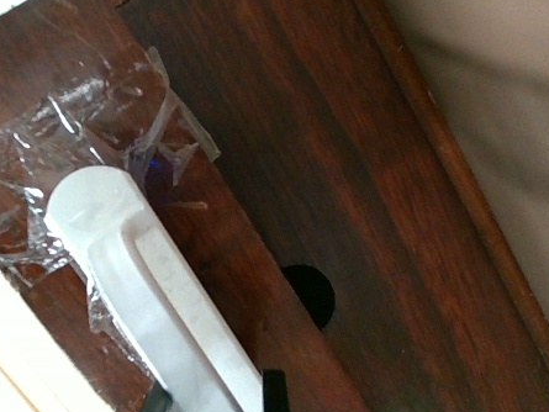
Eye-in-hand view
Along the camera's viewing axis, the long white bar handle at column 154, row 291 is 0.133 m out.
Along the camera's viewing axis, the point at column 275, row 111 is 0.237 m out.
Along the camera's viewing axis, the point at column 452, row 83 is 0.237 m out.
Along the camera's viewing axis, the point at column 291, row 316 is 0.180 m out.
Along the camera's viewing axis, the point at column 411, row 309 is 0.271 m out.
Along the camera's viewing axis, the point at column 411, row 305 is 0.270 m out.
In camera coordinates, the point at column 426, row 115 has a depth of 0.259 m.
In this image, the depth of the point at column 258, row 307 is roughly 0.176 m.
